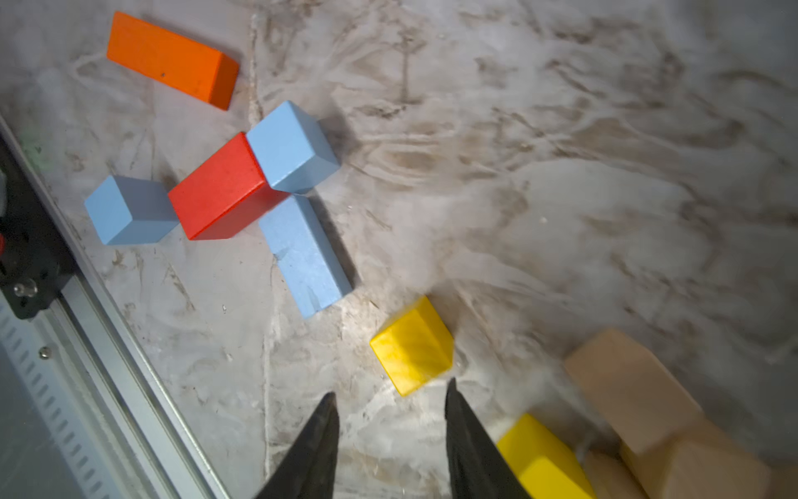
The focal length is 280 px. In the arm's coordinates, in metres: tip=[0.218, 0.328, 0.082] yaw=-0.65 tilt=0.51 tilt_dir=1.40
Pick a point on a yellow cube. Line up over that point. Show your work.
Yellow cube: pixel (412, 346)
Where the gripper would land: (414, 365)
Gap right in the image ≈ -0.001 m
Gap up in the image ≈ 0.008 m
Image right, in the arm's axes = (cos(yaw), sin(yaw)) = (cos(-0.65), sin(-0.65)) = (0.796, -0.605)
Image up, in the arm's axes = (-sin(yaw), cos(yaw)) = (0.605, 0.796)
Move = gap right × image right + gap up × image up = -0.001 × (0.796, -0.605) + 0.008 × (0.605, 0.796) = (0.004, 0.007) m
New position = tip + move = (0.218, 0.328) + (0.004, 0.007) = (0.222, 0.335) m
Length of the move = √(0.004² + 0.007²) = 0.008 m
Lined up already (within 0.02 m)? 0.008 < 0.02, so yes
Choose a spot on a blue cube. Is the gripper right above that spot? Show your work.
Blue cube: pixel (291, 146)
Where the gripper would land: (414, 365)
Gap right in the image ≈ -0.060 m
Gap up in the image ≈ 0.096 m
Image right, in the arm's axes = (cos(yaw), sin(yaw)) = (cos(-0.65), sin(-0.65)) = (0.796, -0.605)
Image up, in the arm's axes = (-sin(yaw), cos(yaw)) = (0.605, 0.796)
Move = gap right × image right + gap up × image up = -0.060 × (0.796, -0.605) + 0.096 × (0.605, 0.796) = (0.010, 0.113) m
New position = tip + move = (0.218, 0.328) + (0.010, 0.113) = (0.228, 0.441) m
Length of the move = √(0.010² + 0.113²) = 0.113 m
Lined up (within 0.02 m)? 0.113 ≥ 0.02, so no
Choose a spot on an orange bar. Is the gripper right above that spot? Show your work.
Orange bar: pixel (171, 59)
Where the gripper would land: (414, 365)
Gap right in the image ≈ -0.153 m
Gap up in the image ≈ 0.156 m
Image right, in the arm's axes = (cos(yaw), sin(yaw)) = (cos(-0.65), sin(-0.65)) = (0.796, -0.605)
Image up, in the arm's axes = (-sin(yaw), cos(yaw)) = (0.605, 0.796)
Move = gap right × image right + gap up × image up = -0.153 × (0.796, -0.605) + 0.156 × (0.605, 0.796) = (-0.027, 0.217) m
New position = tip + move = (0.218, 0.328) + (-0.027, 0.217) = (0.191, 0.545) m
Length of the move = √((-0.027)² + 0.217²) = 0.219 m
Lined up (within 0.02 m)? 0.219 ≥ 0.02, so no
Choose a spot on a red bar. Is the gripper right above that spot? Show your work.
Red bar: pixel (223, 188)
Where the gripper would land: (414, 365)
Gap right in the image ≈ -0.103 m
Gap up in the image ≈ 0.079 m
Image right, in the arm's axes = (cos(yaw), sin(yaw)) = (cos(-0.65), sin(-0.65)) = (0.796, -0.605)
Image up, in the arm's axes = (-sin(yaw), cos(yaw)) = (0.605, 0.796)
Move = gap right × image right + gap up × image up = -0.103 × (0.796, -0.605) + 0.079 × (0.605, 0.796) = (-0.034, 0.125) m
New position = tip + move = (0.218, 0.328) + (-0.034, 0.125) = (0.184, 0.453) m
Length of the move = √((-0.034)² + 0.125²) = 0.130 m
Lined up (within 0.02 m)? 0.130 ≥ 0.02, so no
